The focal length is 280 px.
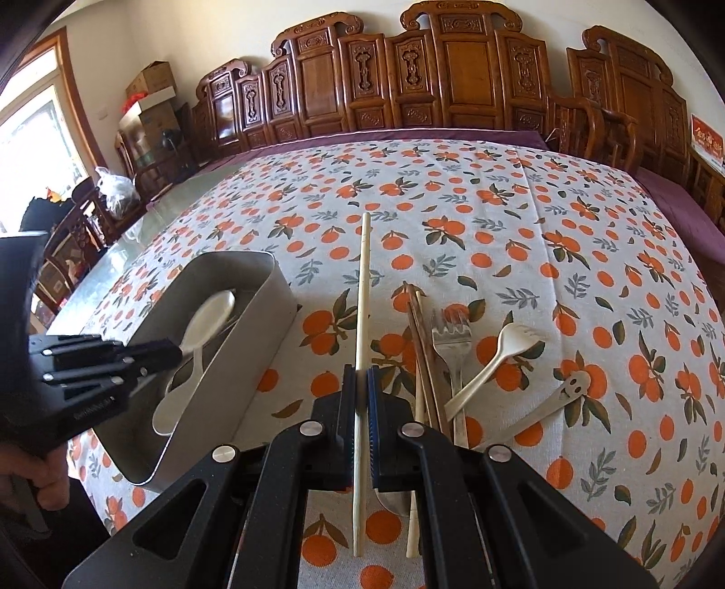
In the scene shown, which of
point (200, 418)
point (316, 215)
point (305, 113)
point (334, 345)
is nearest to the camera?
point (200, 418)

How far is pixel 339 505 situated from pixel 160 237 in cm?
60.8

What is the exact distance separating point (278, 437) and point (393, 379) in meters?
0.121

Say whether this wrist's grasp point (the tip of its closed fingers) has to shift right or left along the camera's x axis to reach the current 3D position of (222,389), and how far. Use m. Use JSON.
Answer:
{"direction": "left", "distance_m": 0.092}

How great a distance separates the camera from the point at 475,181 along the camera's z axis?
0.352m

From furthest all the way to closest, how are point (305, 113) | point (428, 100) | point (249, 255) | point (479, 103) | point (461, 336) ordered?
point (305, 113), point (428, 100), point (479, 103), point (249, 255), point (461, 336)

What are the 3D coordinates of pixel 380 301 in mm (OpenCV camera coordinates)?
(16, -3, 234)

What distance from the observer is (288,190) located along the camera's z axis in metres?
0.448

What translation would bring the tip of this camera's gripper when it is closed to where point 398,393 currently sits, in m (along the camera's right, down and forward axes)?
(0.024, 0.021, 0.048)

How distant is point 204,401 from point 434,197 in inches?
13.25

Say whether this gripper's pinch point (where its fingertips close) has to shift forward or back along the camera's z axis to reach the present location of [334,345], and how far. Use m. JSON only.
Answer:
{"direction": "forward", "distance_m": 0.084}

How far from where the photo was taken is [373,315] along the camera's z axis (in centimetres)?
22.6

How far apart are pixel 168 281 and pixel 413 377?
36.7cm

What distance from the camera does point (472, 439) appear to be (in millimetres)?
146

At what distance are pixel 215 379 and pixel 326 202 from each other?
0.988 ft

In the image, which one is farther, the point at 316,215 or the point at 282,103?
the point at 282,103

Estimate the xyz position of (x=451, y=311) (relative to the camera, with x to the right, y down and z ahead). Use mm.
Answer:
(70, 5, 211)

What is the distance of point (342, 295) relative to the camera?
0.247 metres

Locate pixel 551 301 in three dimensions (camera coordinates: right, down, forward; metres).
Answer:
(0.161, -0.004, 0.197)

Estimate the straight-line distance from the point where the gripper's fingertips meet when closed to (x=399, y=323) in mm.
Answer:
94

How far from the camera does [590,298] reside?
18.7cm

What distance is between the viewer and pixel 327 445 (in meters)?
0.075

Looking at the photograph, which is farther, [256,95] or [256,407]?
[256,95]

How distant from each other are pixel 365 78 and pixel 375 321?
127.1cm

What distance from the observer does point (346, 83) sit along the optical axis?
0.993m

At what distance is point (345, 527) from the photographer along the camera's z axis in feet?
0.404

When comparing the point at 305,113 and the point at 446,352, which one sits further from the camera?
the point at 305,113
